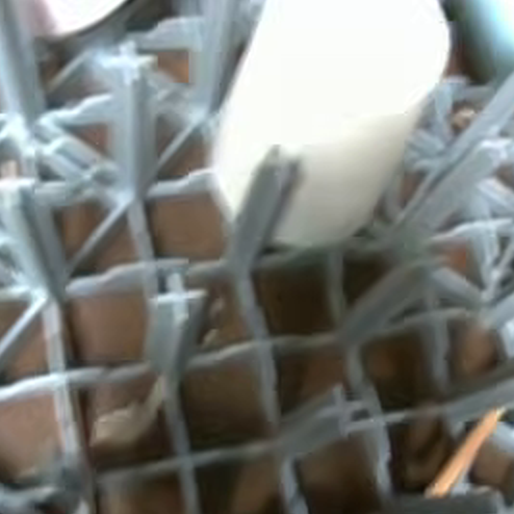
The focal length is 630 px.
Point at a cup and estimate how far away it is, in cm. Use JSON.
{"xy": [330, 87], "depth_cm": 18.0}
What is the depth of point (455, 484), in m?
0.249
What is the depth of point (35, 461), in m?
0.230
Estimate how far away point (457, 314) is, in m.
0.267
